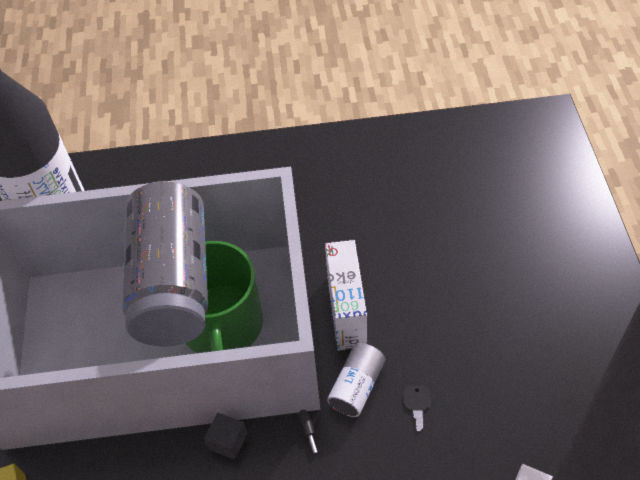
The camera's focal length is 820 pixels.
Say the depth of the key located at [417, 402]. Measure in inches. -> 30.4 inches
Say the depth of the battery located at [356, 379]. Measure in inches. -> 29.8 inches
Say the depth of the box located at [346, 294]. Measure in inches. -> 30.4 inches
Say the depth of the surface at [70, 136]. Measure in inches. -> 87.8 inches
